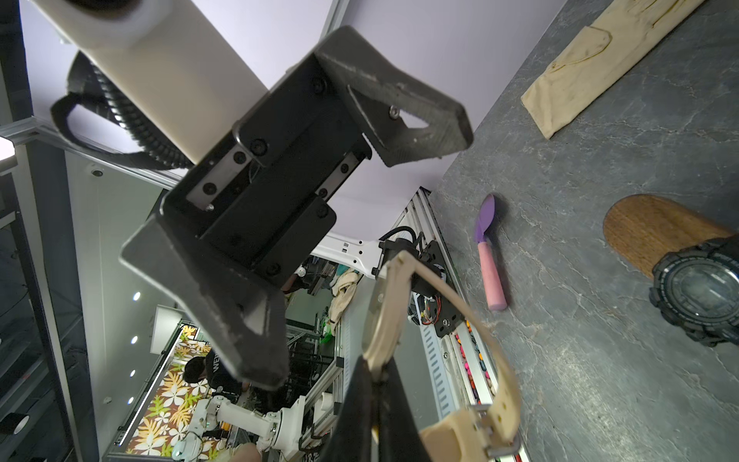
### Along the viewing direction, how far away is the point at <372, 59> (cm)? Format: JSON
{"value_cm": 9.5}

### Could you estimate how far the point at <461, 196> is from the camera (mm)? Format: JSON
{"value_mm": 574}

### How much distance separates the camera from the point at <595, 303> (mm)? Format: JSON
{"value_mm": 286}

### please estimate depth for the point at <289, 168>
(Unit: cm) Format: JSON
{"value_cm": 12.4}

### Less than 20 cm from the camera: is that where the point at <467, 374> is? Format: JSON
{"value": false}

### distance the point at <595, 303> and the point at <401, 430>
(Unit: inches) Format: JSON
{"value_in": 12.9}

